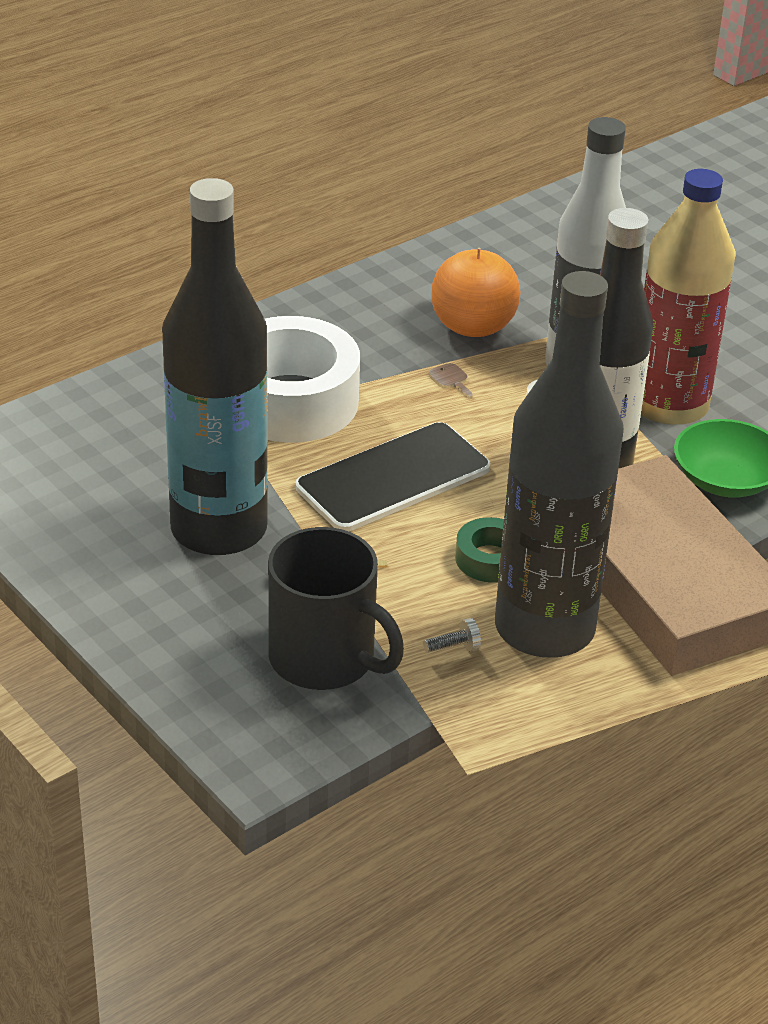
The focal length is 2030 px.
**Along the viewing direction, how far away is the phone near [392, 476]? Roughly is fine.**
Looks like 1.6 m.

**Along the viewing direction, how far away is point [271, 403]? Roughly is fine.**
Looks like 1.7 m.

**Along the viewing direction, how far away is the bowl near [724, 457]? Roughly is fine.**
Looks like 1.7 m.

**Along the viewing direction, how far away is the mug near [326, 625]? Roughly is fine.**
Looks like 1.4 m.

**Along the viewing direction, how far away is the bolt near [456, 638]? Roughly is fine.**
Looks like 1.5 m.

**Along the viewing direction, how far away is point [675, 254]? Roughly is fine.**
Looks like 1.6 m.

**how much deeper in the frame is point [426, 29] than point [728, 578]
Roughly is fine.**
Around 2.3 m deeper.

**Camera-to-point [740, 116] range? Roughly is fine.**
2.1 m from the camera.

